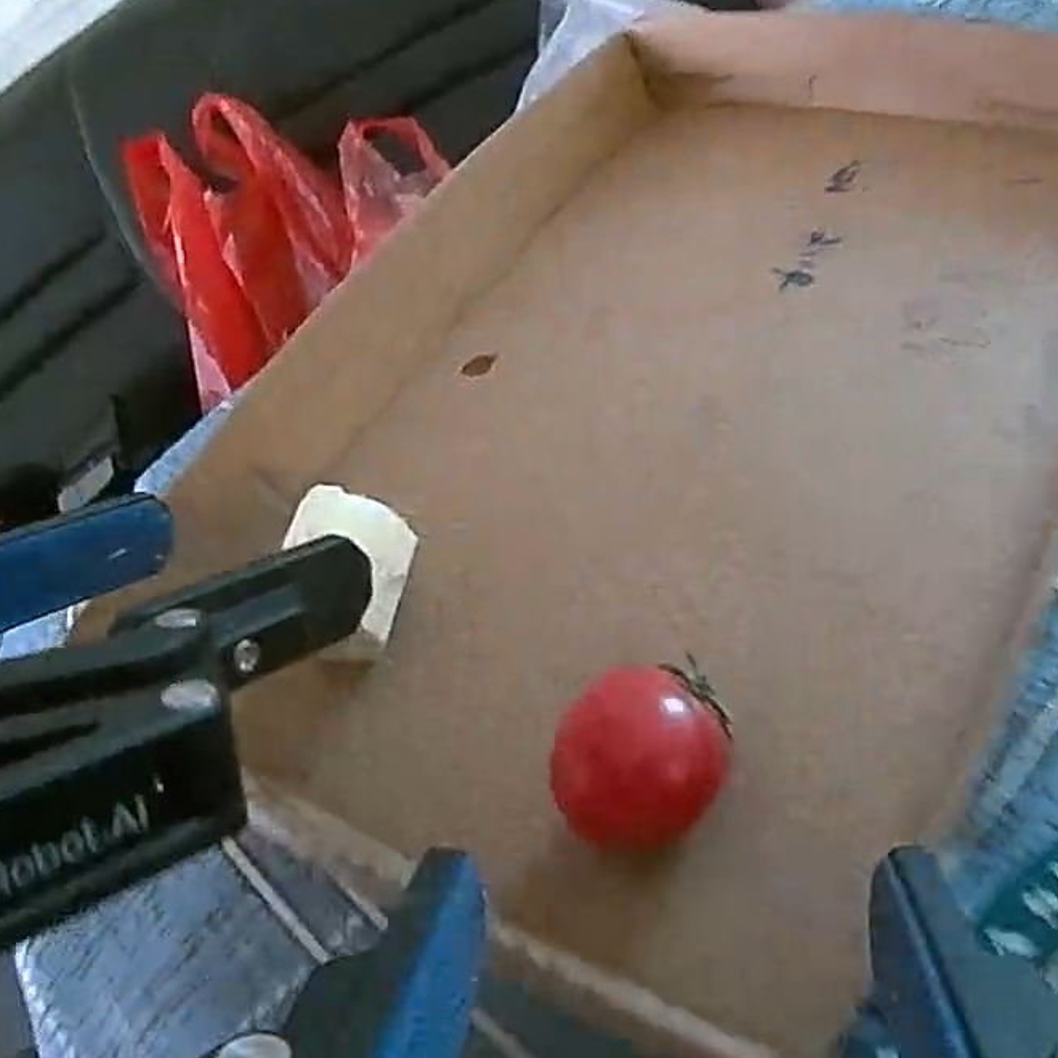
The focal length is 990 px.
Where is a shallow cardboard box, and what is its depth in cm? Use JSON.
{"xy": [741, 363], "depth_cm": 25.1}
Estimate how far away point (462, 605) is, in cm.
23.1
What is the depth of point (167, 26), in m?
0.833
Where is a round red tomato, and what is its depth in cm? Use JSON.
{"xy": [643, 738], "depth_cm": 16.9}
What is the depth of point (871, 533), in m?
0.210
